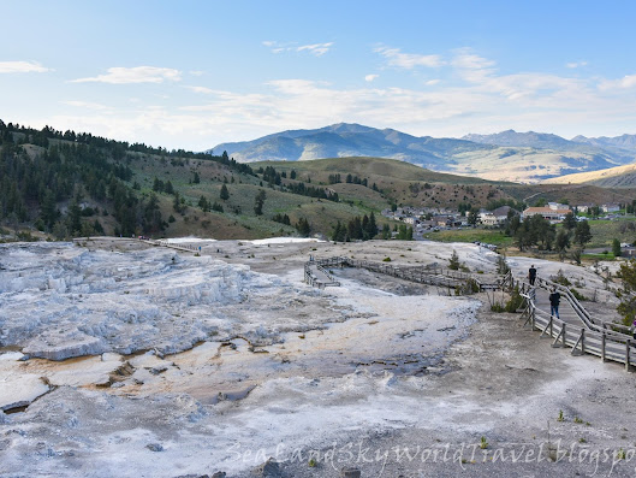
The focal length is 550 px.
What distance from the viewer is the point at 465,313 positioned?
2965cm

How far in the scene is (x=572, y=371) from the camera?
61.7ft

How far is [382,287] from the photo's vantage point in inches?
1677

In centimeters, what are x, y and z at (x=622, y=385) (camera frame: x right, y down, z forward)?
(934, 451, 1695)

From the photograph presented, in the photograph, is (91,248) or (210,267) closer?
(210,267)

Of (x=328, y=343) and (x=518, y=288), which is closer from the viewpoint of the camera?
(x=328, y=343)

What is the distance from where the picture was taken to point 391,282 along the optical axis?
44786 millimetres

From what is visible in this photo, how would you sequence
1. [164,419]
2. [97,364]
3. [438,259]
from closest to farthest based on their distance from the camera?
[164,419] → [97,364] → [438,259]

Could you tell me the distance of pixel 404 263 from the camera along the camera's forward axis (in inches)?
2179

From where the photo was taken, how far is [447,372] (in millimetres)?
19441

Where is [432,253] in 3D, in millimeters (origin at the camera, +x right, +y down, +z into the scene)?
(13484, 1724, 65138)

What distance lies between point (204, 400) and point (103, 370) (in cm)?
586

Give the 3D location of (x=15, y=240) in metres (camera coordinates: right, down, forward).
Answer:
(-27.88, 0.13, 50.75)

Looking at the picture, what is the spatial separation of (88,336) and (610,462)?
795 inches

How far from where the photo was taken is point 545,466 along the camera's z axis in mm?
11957

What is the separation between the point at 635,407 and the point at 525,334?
9.71 m

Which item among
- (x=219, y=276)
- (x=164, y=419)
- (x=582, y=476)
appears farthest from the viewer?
(x=219, y=276)

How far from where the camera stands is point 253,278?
39619 millimetres

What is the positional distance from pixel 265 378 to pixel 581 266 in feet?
203

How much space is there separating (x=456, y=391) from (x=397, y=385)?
185 centimetres

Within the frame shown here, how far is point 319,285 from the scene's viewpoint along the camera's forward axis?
1485 inches

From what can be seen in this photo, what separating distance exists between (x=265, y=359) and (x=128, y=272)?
20.0 meters

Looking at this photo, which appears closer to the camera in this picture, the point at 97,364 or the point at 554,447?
the point at 554,447
